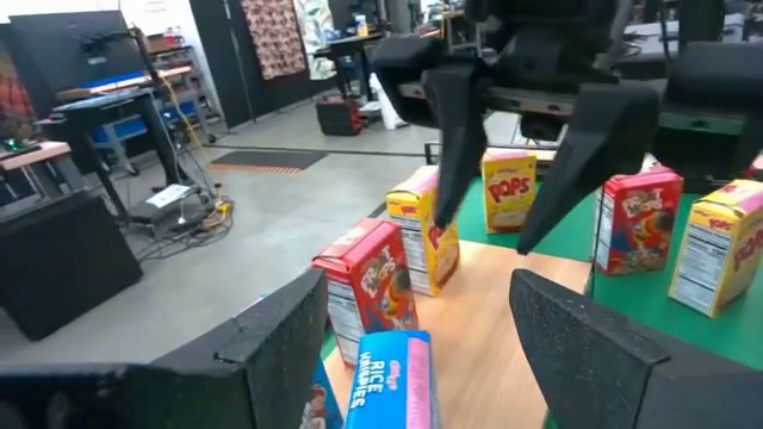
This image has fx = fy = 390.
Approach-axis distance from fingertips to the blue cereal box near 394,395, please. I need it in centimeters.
4.6

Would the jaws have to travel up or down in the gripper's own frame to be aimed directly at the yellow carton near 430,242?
down

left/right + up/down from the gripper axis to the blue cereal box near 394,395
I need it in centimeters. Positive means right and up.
-0.6, -8.5

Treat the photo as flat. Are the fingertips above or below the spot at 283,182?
Below.

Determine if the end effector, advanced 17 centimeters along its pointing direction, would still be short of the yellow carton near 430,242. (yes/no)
Yes.

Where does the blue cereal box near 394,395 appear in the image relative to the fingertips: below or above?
Below.

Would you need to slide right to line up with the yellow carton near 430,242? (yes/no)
Yes.

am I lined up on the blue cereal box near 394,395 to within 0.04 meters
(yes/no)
No.

